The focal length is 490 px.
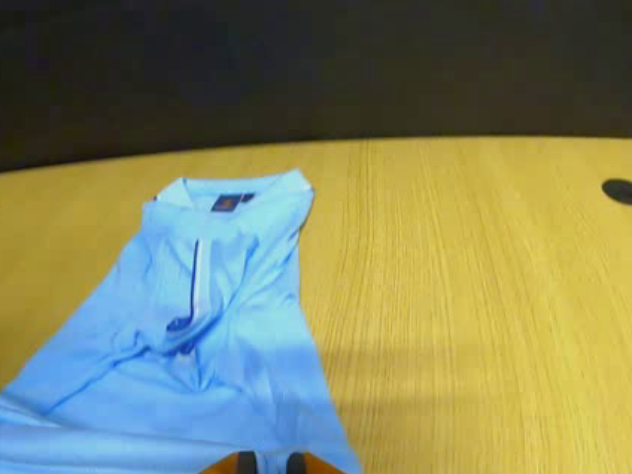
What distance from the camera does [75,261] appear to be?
1.415 feet

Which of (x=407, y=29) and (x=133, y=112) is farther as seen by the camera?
(x=133, y=112)

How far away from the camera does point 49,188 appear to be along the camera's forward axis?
1.936 feet

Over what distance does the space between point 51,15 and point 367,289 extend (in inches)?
18.64

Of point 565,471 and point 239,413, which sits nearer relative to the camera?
point 565,471

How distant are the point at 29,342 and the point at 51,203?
279mm

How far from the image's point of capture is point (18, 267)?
435mm

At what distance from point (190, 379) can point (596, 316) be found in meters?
0.281

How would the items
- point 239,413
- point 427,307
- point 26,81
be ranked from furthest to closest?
point 26,81
point 427,307
point 239,413

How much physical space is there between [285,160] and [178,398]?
1.159 ft

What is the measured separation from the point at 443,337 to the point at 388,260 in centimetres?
9.6

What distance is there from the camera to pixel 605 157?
472 millimetres

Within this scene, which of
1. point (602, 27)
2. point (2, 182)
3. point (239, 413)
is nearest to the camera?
point (239, 413)

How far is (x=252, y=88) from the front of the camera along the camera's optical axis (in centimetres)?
53.0

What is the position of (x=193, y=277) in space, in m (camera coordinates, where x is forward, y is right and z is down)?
(0.350, -0.092, 0.035)

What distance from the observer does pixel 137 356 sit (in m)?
0.311

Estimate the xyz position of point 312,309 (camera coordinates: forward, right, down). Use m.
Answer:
(0.339, -0.002, 0.059)

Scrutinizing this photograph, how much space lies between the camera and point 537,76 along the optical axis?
0.475 m

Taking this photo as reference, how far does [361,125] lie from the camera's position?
1.862 ft

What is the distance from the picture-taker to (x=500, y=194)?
43.5 centimetres

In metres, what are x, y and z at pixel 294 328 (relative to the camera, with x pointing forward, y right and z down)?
(0.315, -0.014, 0.069)

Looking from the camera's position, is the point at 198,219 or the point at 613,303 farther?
the point at 198,219

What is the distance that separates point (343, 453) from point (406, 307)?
12.9cm
